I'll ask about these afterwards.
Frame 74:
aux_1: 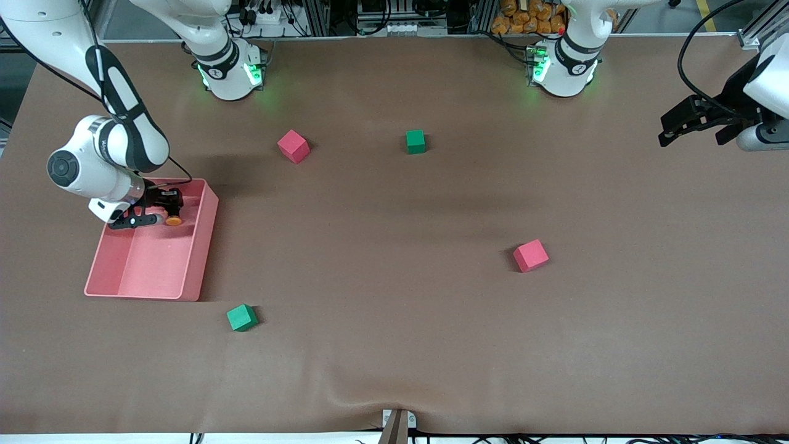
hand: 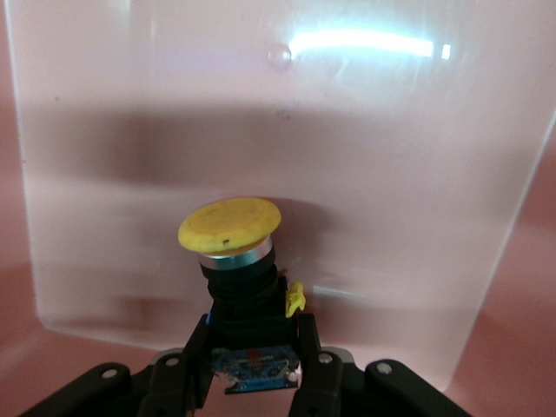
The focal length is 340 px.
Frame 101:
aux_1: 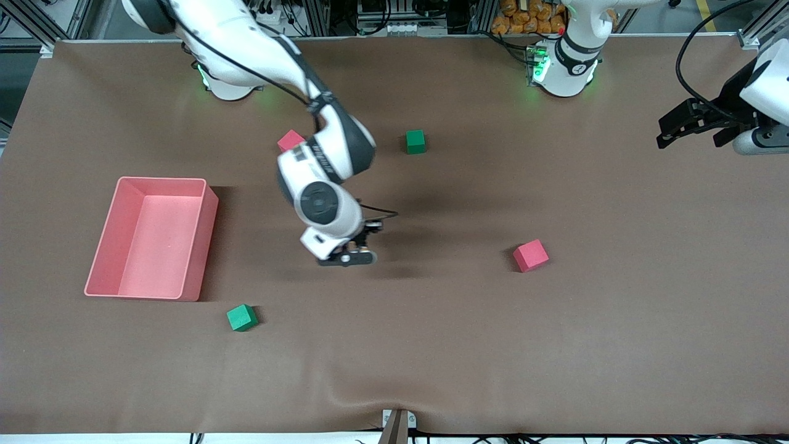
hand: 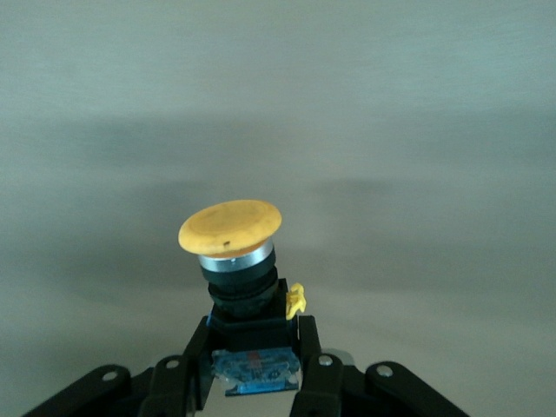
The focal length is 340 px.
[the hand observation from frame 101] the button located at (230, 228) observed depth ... 12.5 centimeters
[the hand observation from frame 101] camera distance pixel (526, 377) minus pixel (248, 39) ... 5.5 centimeters
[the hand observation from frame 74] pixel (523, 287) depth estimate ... 13.0 centimeters
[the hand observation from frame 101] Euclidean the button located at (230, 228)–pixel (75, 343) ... 24.0 centimeters
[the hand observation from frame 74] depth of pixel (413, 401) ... 9.3 centimeters
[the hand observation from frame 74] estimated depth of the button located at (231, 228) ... 12.7 centimeters
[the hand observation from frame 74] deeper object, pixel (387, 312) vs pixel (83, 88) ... pixel (387, 312)
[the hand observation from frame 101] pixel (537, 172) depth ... 21.4 centimeters
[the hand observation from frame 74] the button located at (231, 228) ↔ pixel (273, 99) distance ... 5.4 centimeters
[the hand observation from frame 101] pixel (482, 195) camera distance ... 22.1 centimeters
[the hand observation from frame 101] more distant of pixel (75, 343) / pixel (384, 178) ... pixel (75, 343)
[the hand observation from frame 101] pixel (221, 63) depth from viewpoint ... 20.9 centimeters
